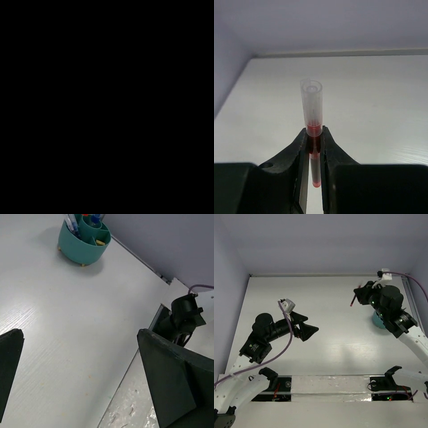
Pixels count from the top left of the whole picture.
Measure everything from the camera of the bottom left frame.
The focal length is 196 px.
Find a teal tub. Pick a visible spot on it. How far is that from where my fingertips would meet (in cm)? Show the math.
Where the fingertips would meet: pixel (79, 332), depth ~ 14.9 cm
Teal tub: pixel (83, 238), depth ~ 56.1 cm
Forward = object depth - fingertip depth = 56.1 - 14.9 = 41.2 cm
Right of the fingertips ~ -0.6 cm
Down from the fingertips ~ -22.6 cm
Distance = sqrt(forward**2 + right**2 + down**2) = sqrt(41.2**2 + (-0.6)**2 + (-22.6)**2) = 47.0 cm
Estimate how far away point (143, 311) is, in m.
0.62
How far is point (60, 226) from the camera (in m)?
0.68
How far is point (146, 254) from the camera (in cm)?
80.1
